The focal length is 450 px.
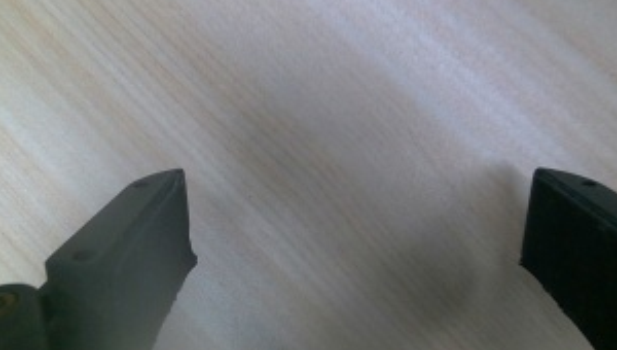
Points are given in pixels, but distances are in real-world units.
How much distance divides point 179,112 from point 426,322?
0.085 m

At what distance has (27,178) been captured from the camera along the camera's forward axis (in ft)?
0.409

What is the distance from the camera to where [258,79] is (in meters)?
0.115

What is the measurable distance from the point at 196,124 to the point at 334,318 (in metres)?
0.063

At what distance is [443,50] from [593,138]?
0.139 ft

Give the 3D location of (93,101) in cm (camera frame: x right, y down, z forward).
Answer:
(-5.8, -2.0, 12.0)

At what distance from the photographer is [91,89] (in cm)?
12.0

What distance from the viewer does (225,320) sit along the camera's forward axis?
0.406 ft

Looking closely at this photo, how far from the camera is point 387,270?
11.7cm

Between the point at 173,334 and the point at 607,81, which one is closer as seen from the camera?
the point at 607,81

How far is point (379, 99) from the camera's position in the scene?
0.112 meters

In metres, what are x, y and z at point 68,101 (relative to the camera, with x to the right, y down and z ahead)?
(-0.065, -0.020, 0.121)

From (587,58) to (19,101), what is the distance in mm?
147

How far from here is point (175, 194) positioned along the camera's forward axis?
0.090 meters

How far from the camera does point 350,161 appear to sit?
0.376 ft

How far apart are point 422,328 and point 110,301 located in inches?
3.25

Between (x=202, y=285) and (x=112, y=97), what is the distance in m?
0.056

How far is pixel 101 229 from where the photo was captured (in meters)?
0.071

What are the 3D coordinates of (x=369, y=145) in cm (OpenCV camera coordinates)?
(1.5, -0.8, 11.4)
